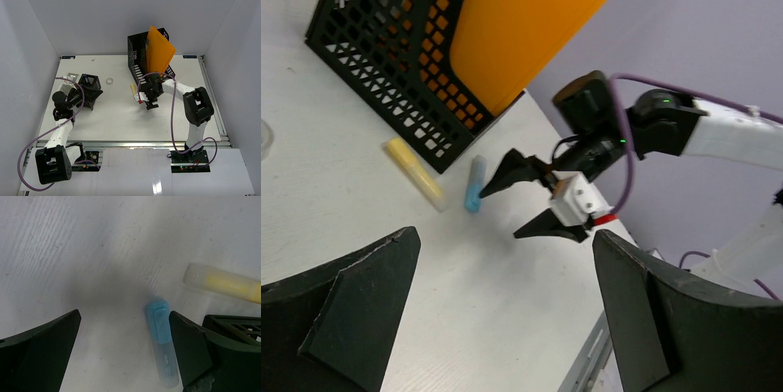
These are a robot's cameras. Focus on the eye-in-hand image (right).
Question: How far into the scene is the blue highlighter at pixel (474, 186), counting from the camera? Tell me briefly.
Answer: From the viewpoint of this photo, the blue highlighter at pixel (474, 186) is 49.7 centimeters away.

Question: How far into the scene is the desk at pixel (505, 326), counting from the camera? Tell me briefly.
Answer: From the viewpoint of this photo, the desk at pixel (505, 326) is 41.7 centimeters away.

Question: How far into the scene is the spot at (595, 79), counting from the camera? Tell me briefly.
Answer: From the viewpoint of this photo, the spot at (595, 79) is 35.8 centimeters away.

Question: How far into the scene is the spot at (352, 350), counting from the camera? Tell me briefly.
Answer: From the viewpoint of this photo, the spot at (352, 350) is 9.3 centimeters away.

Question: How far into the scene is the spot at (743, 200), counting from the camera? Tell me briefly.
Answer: From the viewpoint of this photo, the spot at (743, 200) is 75.4 centimeters away.

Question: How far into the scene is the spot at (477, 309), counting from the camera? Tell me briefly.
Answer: From the viewpoint of this photo, the spot at (477, 309) is 40.1 centimeters away.

